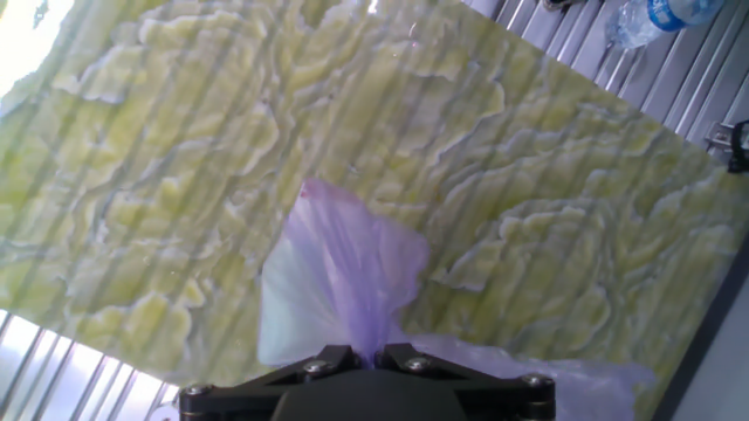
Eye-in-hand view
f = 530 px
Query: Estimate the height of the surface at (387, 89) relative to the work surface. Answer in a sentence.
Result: The surface at (387, 89) is 0.00 metres above the work surface.
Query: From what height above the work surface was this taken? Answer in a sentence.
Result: The camera is 0.68 metres above the work surface.
